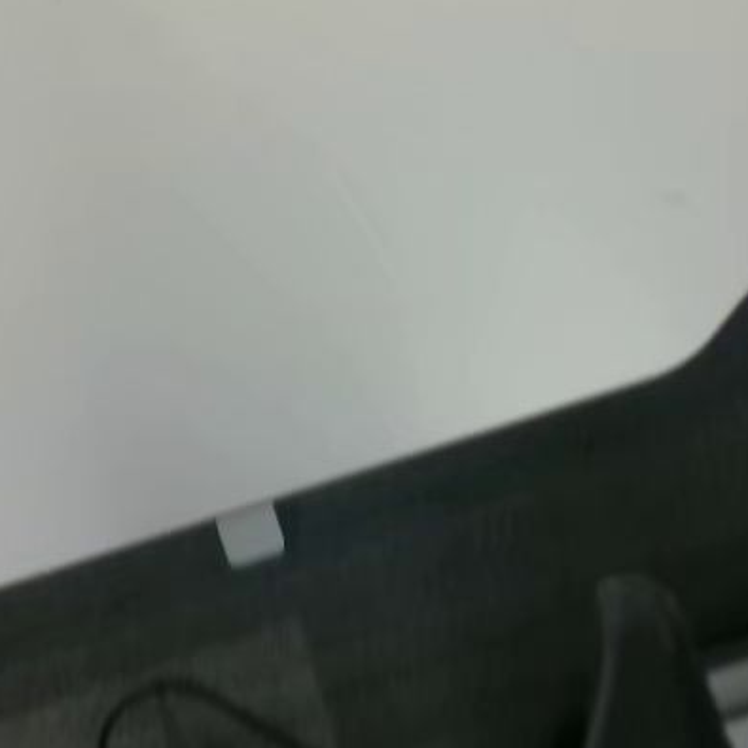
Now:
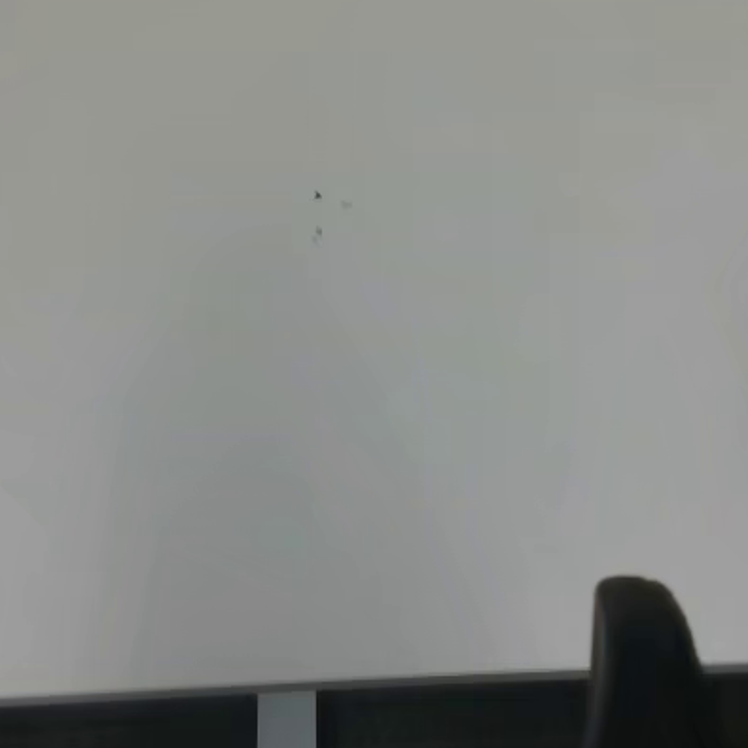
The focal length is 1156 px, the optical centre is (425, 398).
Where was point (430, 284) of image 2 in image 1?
[211, 35]
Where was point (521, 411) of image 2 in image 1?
[352, 166]
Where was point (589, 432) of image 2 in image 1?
[432, 171]
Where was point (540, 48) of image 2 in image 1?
out of view
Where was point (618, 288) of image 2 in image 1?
out of view
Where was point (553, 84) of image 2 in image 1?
out of view
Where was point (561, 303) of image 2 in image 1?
[366, 22]
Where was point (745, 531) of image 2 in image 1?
[616, 240]
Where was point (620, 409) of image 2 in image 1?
[459, 136]
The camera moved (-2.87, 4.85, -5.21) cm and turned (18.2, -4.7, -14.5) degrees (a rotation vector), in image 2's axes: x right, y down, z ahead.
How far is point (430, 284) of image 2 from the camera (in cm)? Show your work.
Match in image 1: (211, 35)
Lens distortion: small
Corrected for the turn = (211, 35) rotated by (-18.2, 4.7, 14.5) degrees = (363, 384)
Parallax in y = 384 − 284 = 100 px
Pixels from centre = 384 − 398 = -14 px
Depth = (focal length × move down − pixels from centre × move ahead) ÷ parallax = (1156 × 4.85 − (-14) × (-5.21)) ÷ 100 = (5606.6 − 72.94) ÷ 100 = 5533.66 ÷ 100 = 55.3 cm
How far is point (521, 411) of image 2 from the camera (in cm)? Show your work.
Match in image 1: (352, 166)
Lens distortion: small
Corrected for the turn = (352, 166) rotated by (-18.2, 4.7, 14.5) degrees = (460, 535)
Parallax in y = 535 − 411 = 124 px
Pixels from centre = 535 − 398 = 137 px
Depth = (focal length × move down − pixels from centre × move ahead) ÷ parallax = (1156 × 4.85 − 137 × (-5.21)) ÷ 124 = (5606.6 − (-713.77)) ÷ 124 = 6320.37 ÷ 124 = 51.0 cm
